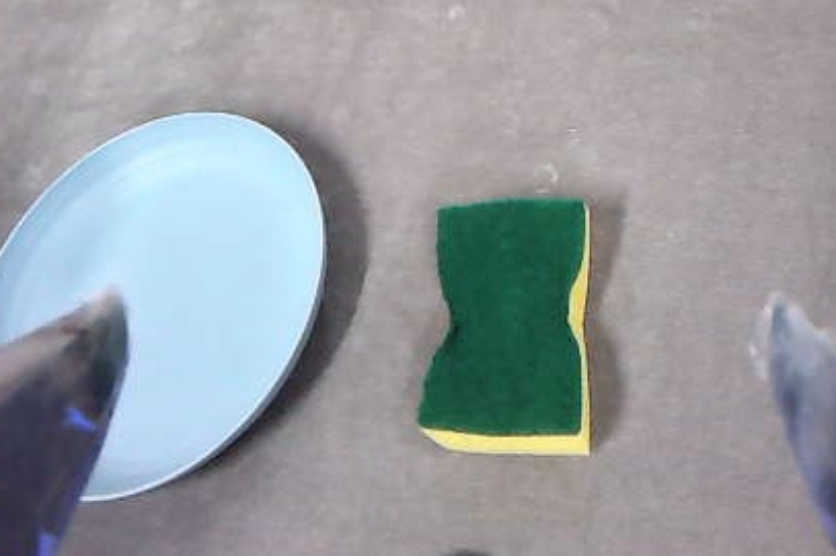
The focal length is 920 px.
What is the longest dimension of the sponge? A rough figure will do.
0.10 m.
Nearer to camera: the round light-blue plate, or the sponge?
The sponge is closest.
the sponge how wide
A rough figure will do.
Maybe 0.05 m.
